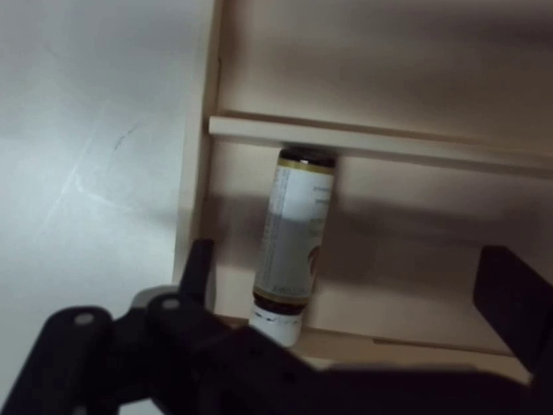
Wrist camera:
The distance between the lens and the light-wood tray at 198,162 is 18.5 centimetres.
Seen from the camera, the point at 221,209 lies at a depth of 20.9 centimetres.
The off-white table at 95,263 is at a depth of 21.4 centimetres.
The actual distance between the point at 247,373 and the light-wood tray at 198,162 is close to 11.2 centimetres.
The point at 89,141 appears at a camera distance of 20.7 centimetres.
